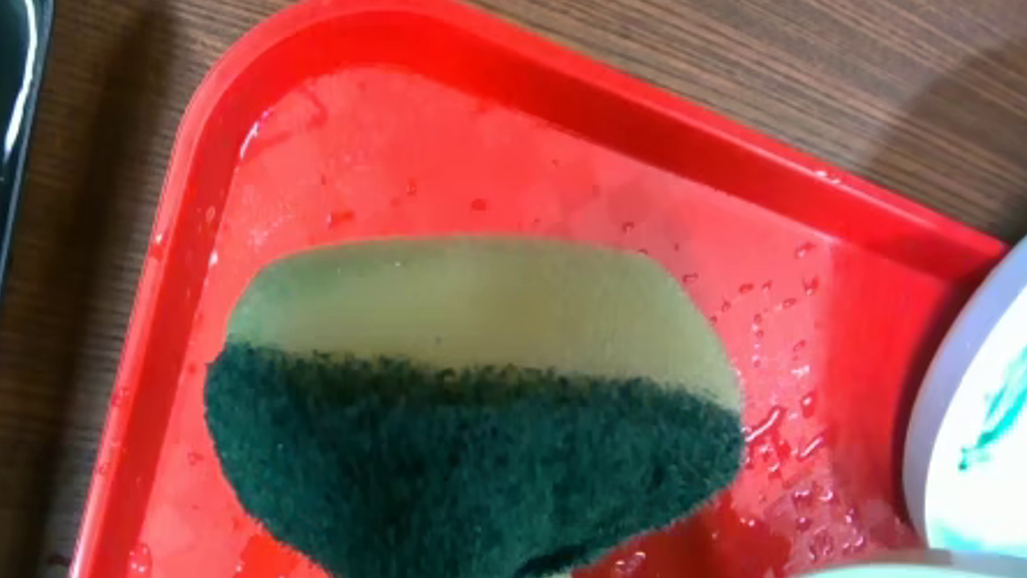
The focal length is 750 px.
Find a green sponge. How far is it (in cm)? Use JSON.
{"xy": [473, 387], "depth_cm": 6.9}
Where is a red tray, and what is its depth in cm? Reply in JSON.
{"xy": [394, 119], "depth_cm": 18.0}
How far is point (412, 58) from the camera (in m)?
0.176
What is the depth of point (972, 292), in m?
0.251
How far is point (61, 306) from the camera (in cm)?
17.0
